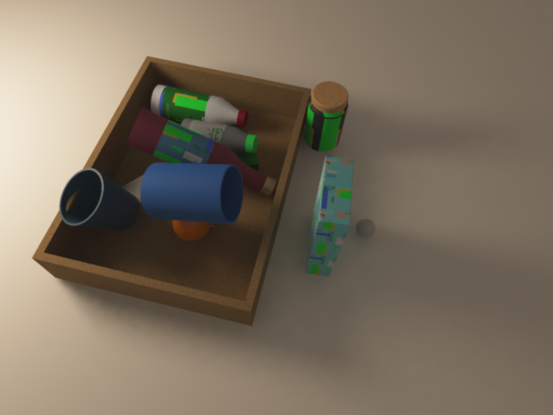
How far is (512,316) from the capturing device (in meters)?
0.629

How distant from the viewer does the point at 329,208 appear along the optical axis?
51.1 centimetres

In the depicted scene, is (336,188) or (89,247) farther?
(89,247)

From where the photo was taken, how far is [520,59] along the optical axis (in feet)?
2.959

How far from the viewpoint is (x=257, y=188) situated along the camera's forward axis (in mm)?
690

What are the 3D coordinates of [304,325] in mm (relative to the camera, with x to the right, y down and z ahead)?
(40, 169, 613)

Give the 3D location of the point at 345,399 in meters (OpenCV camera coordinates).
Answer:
(0.091, 0.254, 0.568)

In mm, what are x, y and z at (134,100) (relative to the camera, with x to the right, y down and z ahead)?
(-243, -182, 731)

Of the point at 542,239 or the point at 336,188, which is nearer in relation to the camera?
the point at 336,188

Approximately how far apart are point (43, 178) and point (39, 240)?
0.117 metres

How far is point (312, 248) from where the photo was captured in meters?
0.570

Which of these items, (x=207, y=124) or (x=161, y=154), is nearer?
(x=161, y=154)

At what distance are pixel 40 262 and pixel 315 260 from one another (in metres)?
0.372

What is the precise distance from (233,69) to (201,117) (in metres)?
0.175

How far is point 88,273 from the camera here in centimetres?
57.3

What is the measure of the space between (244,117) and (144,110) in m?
0.181

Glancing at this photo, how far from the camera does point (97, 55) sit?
866 mm

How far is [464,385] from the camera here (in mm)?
581

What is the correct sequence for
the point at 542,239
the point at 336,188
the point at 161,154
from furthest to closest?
the point at 542,239
the point at 161,154
the point at 336,188

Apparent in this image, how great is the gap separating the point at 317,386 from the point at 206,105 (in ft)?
1.569

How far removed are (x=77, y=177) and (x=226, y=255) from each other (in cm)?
24.1

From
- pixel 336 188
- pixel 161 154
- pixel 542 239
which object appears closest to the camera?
pixel 336 188

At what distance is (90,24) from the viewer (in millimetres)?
910
